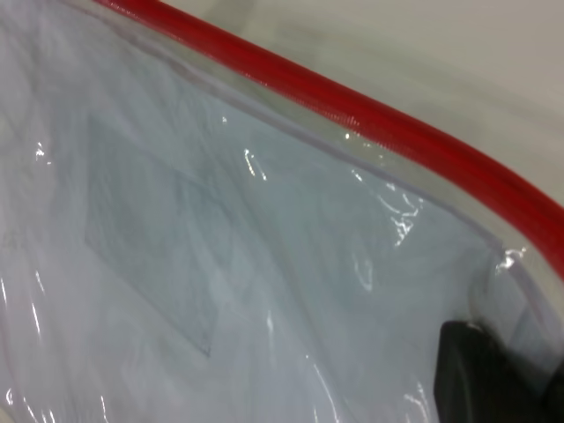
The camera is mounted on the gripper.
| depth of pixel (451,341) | 11.5 cm |
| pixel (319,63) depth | 31.0 cm |
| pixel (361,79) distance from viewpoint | 29.8 cm |
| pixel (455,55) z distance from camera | 28.7 cm |
